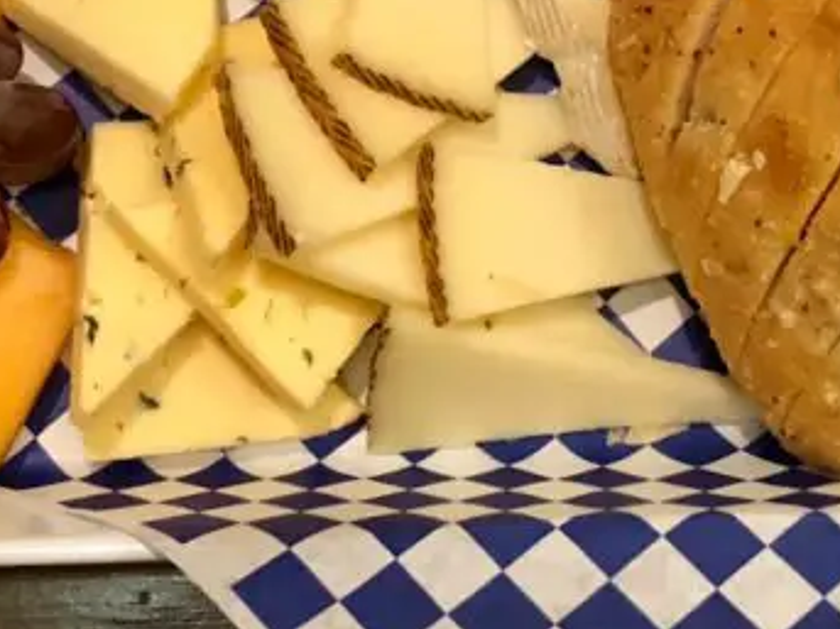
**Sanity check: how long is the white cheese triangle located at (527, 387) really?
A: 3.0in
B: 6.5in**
A

